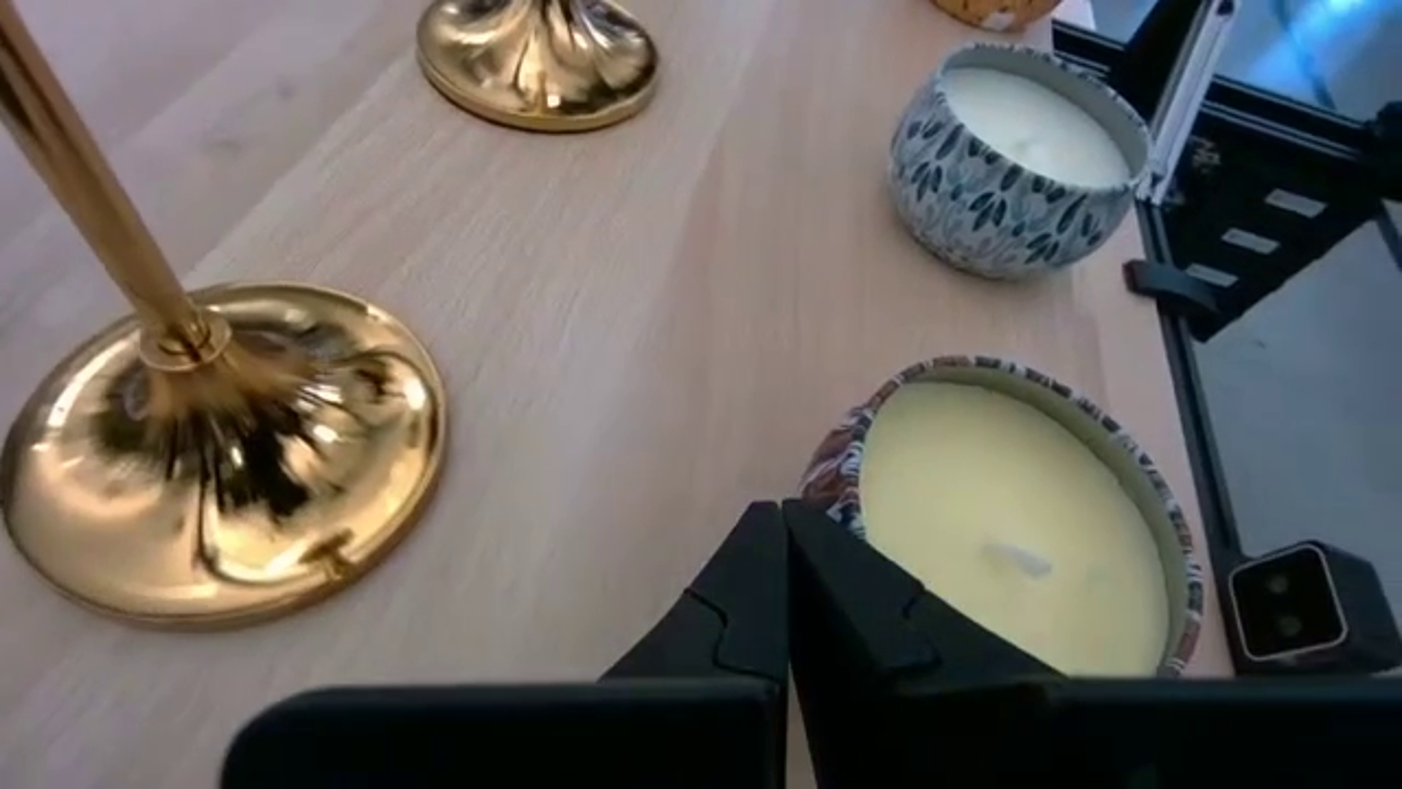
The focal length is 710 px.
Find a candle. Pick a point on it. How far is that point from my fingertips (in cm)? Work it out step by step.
Where the fingertips would meet: pixel (772, 525), depth ≈ 11.0 cm
Candle: pixel (1000, 513), depth ≈ 12.4 cm
Forward = object depth - fingertip depth = 12.4 - 11.0 = 1.4 cm
Right of the fingertips ≈ 4.1 cm
Down from the fingertips ≈ 0.1 cm
Straight-line distance = √(forward² + right² + down²) = √(1.4² + 4.1² + 0.1²) = 4.3 cm
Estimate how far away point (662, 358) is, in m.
0.154
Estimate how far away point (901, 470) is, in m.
0.125
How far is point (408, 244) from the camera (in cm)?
15.6
